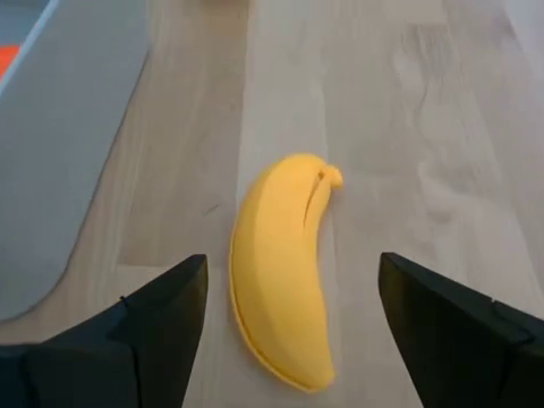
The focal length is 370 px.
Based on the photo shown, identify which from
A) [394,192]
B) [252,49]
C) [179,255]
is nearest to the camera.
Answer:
[179,255]

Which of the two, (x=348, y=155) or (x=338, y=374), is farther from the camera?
(x=348, y=155)

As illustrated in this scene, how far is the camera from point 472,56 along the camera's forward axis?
0.806 ft

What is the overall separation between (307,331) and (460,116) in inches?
6.47

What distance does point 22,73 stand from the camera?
0.09 m

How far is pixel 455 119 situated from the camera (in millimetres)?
214

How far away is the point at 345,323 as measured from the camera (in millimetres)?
148

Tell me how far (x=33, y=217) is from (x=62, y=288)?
1.59 inches

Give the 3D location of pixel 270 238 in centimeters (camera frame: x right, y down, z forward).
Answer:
(-0.1, 1.2, 13.2)

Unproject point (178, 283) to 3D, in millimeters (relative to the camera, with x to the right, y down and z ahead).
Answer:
(-21, 18, 81)

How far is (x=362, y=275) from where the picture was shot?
6.27 inches

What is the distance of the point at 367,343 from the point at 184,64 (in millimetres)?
176

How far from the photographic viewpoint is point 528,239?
17.8cm

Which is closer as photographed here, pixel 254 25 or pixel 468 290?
pixel 468 290

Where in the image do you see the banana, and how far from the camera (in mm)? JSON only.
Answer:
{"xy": [282, 272], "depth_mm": 126}

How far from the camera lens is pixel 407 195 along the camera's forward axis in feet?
0.60

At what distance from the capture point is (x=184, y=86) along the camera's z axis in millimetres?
203

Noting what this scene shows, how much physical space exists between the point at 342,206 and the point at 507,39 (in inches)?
7.54
